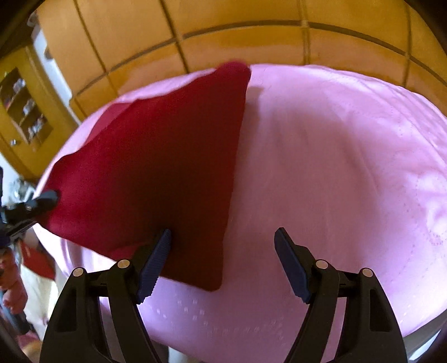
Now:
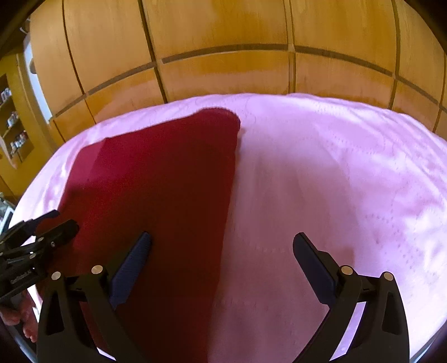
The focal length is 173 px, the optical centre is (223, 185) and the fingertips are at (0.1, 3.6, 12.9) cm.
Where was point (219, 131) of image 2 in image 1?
[234, 87]
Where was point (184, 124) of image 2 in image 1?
[204, 83]
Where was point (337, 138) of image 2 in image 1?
[344, 102]
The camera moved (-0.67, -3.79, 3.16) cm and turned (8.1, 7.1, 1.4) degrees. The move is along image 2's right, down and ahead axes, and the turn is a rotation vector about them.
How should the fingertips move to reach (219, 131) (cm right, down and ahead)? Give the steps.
Same point in image 1: (234, 87)
Lens distortion: too large to triangulate
Depth ≈ 18.9 cm
Right of the camera ≈ -0.4 cm
Down from the camera ≈ -6.1 cm
From the fingertips = (right, down, depth) − fingertips = (-0.4, -6.1, 18.9) − (0.1, 3.6, 12.9) = (-0.5, -9.7, 6.0) cm
Between the fingers? no
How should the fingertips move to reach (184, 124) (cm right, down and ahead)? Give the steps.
Same point in image 1: (204, 83)
Lens distortion: too large to triangulate
Depth ≈ 19.3 cm
Right of the camera ≈ -4.6 cm
Down from the camera ≈ -7.3 cm
From the fingertips = (right, down, depth) − fingertips = (-4.6, -7.3, 19.3) − (0.1, 3.6, 12.9) = (-4.7, -10.9, 6.4) cm
Between the fingers? no
